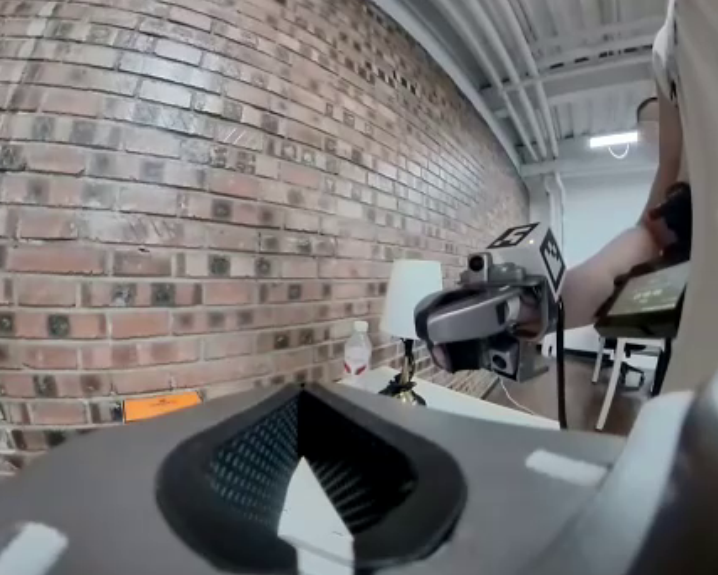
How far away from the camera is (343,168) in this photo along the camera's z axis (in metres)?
0.699

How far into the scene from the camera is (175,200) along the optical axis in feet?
1.254

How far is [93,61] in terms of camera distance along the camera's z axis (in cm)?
19.8

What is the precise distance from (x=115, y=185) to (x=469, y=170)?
1700mm

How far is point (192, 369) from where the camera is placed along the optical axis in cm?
44.0

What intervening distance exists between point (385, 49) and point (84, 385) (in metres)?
1.480

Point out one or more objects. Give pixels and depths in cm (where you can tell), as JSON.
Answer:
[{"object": "white lamp", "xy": [412, 303]}, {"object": "small bottle", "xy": [359, 350], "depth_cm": 57.5}, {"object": "brick wall", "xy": [89, 170], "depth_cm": 25.5}]

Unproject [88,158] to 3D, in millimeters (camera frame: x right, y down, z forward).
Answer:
(-461, -223, 247)

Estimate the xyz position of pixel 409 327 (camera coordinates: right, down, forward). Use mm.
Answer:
(108, 84, 551)

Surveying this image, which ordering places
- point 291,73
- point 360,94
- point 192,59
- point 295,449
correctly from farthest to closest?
point 360,94 → point 291,73 → point 192,59 → point 295,449

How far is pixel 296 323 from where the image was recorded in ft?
2.050

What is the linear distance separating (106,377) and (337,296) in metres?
0.583

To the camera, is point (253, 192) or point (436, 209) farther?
point (436, 209)

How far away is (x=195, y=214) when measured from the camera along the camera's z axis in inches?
16.36

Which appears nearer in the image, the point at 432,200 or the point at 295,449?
the point at 295,449

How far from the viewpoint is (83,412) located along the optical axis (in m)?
0.277

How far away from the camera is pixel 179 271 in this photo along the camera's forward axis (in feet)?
1.327

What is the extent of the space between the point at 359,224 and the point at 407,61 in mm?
932
